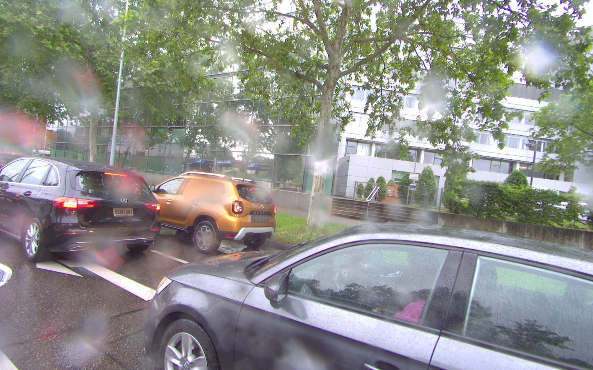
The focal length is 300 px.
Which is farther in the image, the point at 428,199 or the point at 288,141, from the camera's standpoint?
the point at 288,141

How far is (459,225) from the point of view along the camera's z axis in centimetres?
1564

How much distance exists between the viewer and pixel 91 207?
447 cm

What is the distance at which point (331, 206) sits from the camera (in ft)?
63.9

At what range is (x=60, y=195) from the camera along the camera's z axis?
169 inches

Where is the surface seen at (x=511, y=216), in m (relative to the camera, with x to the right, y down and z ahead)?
(12.31, 1.28, 17.52)

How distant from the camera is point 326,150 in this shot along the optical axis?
9898 millimetres

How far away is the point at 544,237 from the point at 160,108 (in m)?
21.0

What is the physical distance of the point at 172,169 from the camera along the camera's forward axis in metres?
27.8

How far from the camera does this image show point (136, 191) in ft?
16.4

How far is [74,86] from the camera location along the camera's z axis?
16402 millimetres

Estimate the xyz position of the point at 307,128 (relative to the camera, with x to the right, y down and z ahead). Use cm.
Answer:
(36, -247, 1203)

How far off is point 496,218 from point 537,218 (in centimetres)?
161

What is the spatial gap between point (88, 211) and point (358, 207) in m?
16.3

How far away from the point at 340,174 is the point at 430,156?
15.5m

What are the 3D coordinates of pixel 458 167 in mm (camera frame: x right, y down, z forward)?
(4617, -702, 8765)

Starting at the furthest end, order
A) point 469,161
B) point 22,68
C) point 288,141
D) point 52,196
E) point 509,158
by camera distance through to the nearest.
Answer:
point 509,158
point 288,141
point 22,68
point 469,161
point 52,196

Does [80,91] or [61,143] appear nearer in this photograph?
[80,91]

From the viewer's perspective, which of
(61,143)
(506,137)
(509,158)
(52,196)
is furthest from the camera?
(509,158)

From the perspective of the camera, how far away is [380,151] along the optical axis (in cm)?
4532

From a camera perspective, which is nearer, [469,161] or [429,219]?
[469,161]

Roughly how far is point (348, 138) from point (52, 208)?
4164cm

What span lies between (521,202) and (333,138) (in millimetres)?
9522
